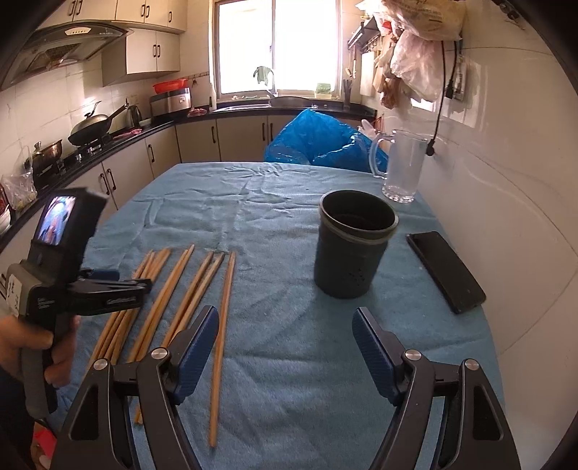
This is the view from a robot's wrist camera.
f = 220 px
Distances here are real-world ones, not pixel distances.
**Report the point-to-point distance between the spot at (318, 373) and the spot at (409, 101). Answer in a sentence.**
The spot at (318, 373) and the spot at (409, 101) sit about 98.2cm from each other.

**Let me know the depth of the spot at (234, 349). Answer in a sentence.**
From the lens, the spot at (234, 349) is about 19.7cm away.

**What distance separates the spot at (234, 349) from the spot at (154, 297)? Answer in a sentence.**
The spot at (154, 297) lies at a distance from the spot at (234, 349) of about 12.7cm.

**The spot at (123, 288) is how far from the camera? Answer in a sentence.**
The depth of the spot at (123, 288) is 15.8cm.

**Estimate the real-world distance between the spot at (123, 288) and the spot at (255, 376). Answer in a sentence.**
As the crow flies, the spot at (123, 288) to the spot at (255, 376) is 14.3cm.

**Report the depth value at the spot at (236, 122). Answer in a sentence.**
From the look of it, the spot at (236, 122) is 130.2cm from the camera.

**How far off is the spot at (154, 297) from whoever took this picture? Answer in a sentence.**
The spot at (154, 297) sits 23.7cm from the camera.

